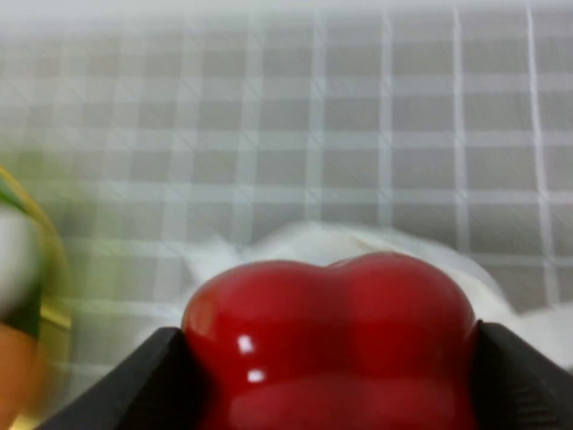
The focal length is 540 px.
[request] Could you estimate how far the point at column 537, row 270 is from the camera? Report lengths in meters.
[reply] 0.346
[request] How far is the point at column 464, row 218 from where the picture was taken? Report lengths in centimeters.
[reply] 36.3
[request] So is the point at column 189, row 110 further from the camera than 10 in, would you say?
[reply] Yes
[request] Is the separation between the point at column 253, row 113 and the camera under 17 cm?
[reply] No
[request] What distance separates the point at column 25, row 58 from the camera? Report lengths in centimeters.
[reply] 47.0
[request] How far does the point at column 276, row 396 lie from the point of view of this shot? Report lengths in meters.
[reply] 0.092
